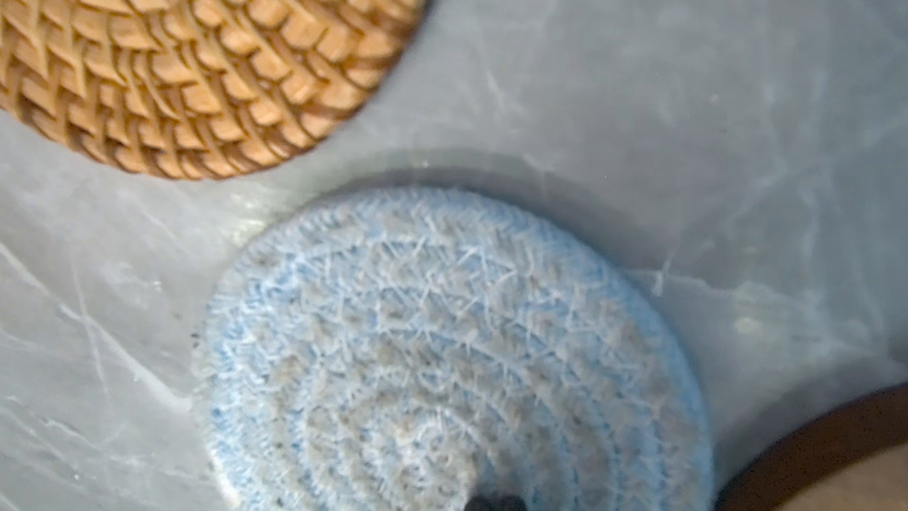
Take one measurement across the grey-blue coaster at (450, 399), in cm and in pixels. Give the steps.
True size ≈ 9.8 cm
Edges: (205, 421), (707, 421)
Apparent size = 707 - 205 = 502 px
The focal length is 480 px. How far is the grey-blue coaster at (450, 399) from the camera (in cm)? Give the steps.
Distance from the camera = focal length * true size / apparent size = 480 * 9.8 / 502 = 9.4 cm
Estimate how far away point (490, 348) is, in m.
0.083
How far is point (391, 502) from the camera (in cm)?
9.8
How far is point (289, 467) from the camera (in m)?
0.100
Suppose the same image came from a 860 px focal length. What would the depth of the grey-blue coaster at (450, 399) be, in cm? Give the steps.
Distance from the camera = focal length * true size / apparent size = 860 * 9.8 / 502 = 16.8 cm
